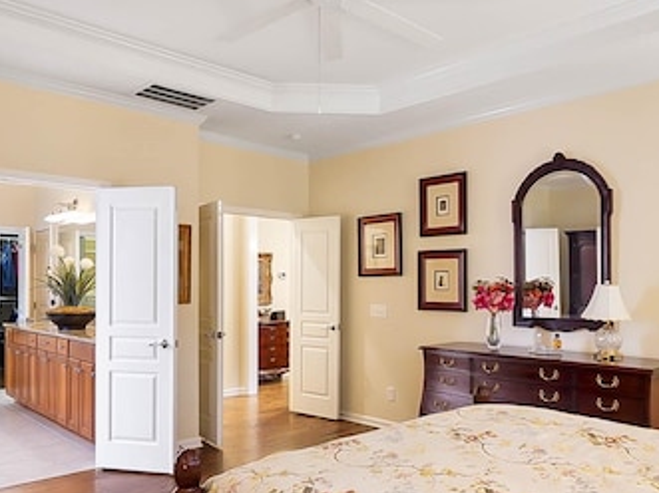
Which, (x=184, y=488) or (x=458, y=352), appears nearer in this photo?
(x=184, y=488)

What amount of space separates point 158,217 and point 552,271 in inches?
111

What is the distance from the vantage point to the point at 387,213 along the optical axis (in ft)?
17.2

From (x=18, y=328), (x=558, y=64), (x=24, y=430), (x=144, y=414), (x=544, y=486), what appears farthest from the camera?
(x=18, y=328)

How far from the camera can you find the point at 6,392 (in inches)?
273

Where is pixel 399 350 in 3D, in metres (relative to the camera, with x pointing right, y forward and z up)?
(0.64, 5.05, -0.94)

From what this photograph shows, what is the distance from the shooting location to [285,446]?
15.5 feet

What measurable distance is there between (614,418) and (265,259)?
20.2 ft

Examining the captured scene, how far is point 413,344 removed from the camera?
194 inches

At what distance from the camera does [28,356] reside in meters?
6.15

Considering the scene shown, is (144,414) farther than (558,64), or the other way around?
(144,414)

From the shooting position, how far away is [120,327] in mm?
4263

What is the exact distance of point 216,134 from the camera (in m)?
5.29

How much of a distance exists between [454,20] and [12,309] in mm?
7966

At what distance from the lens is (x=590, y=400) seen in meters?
3.20

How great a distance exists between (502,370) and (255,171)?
10.1 feet

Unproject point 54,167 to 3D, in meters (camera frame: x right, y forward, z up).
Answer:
(-1.85, 4.19, 0.51)

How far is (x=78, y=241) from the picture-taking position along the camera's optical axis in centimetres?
738

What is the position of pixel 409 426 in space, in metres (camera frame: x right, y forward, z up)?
(0.30, 2.09, -0.68)

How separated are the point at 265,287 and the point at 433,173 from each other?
437cm

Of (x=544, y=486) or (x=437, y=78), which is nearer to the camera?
(x=544, y=486)

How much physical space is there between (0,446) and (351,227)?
11.5ft

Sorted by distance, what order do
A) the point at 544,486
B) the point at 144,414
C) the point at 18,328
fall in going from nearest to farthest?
the point at 544,486, the point at 144,414, the point at 18,328
